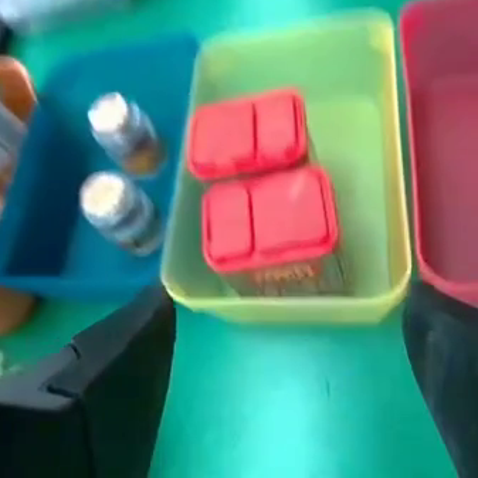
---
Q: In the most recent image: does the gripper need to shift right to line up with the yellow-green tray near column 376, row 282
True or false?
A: True
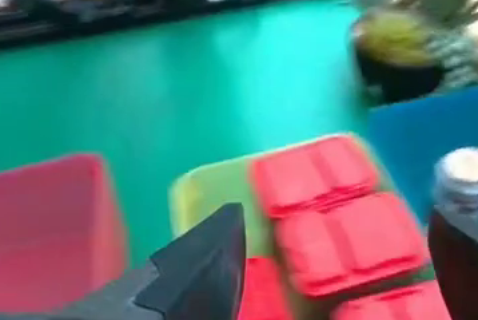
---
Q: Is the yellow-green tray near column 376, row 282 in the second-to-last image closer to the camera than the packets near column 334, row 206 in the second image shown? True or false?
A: False
